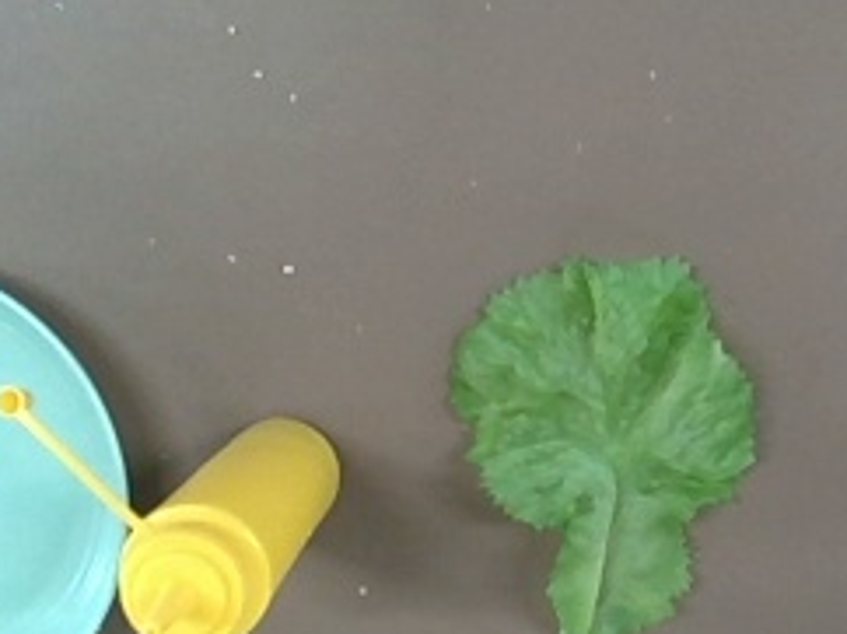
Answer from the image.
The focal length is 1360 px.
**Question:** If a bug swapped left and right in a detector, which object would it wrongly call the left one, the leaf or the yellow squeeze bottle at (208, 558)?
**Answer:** the leaf

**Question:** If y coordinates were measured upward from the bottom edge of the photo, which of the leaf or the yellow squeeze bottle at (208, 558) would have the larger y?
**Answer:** the leaf

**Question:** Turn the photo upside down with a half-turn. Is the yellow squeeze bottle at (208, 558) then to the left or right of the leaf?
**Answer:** right

